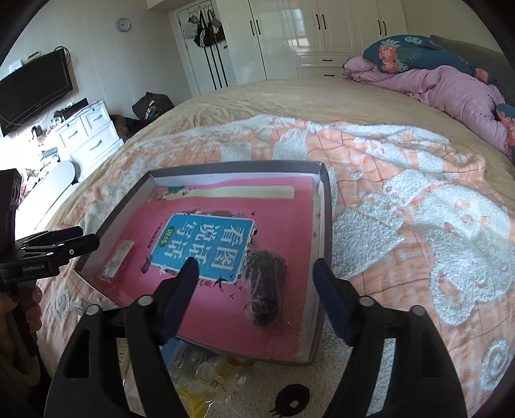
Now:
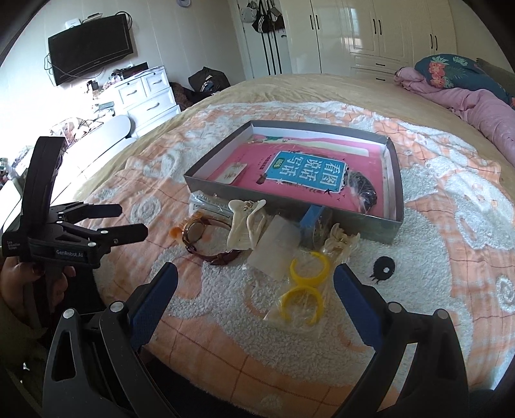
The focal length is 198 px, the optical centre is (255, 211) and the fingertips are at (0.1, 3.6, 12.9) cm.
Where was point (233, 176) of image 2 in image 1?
[117, 265]
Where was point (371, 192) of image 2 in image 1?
[267, 302]
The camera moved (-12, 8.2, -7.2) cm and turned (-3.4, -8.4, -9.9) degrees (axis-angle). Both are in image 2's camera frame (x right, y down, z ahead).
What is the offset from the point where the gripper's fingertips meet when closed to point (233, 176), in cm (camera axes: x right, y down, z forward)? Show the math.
Match in image 1: (117, 265)
Lens distortion: too large to triangulate
Depth: about 30.3 cm
Right of the camera = (x - centre x) * depth / focal length = (233 - 255) * 30.3 / 198 = -3.4 cm
Down from the camera = (y - centre y) * depth / focal length = (176 - 211) * 30.3 / 198 = -5.4 cm
From the fingertips = (right, down, depth) - fingertips = (-3.4, -5.4, 30.3) - (0.1, 3.6, 12.9) = (-3.5, -9.0, 17.4) cm
Between the fingers? no
